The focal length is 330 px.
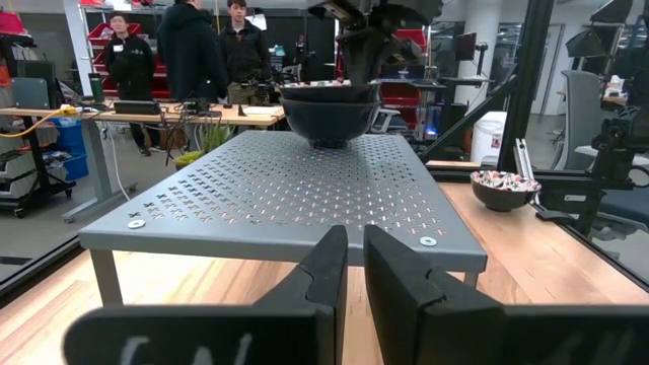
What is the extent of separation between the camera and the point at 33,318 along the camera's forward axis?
328 millimetres

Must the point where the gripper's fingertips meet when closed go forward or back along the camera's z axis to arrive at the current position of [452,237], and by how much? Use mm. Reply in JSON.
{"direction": "forward", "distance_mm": 79}

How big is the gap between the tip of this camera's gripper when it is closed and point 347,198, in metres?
0.133

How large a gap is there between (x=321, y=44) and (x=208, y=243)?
4885mm

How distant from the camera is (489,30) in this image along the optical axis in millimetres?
4036

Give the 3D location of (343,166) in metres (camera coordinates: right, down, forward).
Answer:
(0.015, -0.018, 0.318)

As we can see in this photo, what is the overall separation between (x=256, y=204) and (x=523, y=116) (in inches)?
26.75

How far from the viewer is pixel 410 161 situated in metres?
0.340

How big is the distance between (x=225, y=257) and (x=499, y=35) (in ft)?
15.827

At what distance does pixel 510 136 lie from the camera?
0.716m

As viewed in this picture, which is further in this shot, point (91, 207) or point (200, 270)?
point (91, 207)

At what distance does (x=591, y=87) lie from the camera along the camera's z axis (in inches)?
54.44

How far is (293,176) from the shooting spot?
0.932 ft

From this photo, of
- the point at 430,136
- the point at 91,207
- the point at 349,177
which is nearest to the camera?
the point at 349,177

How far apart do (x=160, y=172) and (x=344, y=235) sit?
144.61 inches

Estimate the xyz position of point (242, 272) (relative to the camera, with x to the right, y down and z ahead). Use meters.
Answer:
(-0.108, 0.110, 0.418)

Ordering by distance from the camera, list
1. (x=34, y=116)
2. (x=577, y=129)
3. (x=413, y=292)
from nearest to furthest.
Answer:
(x=413, y=292), (x=577, y=129), (x=34, y=116)

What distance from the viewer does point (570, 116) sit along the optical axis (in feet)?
4.248

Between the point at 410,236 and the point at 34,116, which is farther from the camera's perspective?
the point at 34,116

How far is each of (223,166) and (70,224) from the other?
9.333 feet

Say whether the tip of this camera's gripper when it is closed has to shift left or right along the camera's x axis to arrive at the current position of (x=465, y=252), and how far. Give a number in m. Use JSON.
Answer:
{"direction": "right", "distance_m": 0.064}

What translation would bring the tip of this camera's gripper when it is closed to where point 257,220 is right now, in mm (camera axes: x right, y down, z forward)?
(-54, 3, 95)

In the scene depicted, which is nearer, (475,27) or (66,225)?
(66,225)

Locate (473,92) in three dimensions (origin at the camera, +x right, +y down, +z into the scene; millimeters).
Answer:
(1866, -1192, 4185)

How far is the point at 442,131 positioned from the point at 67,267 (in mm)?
4544

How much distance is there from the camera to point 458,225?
0.668 ft

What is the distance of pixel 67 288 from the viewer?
1.226ft
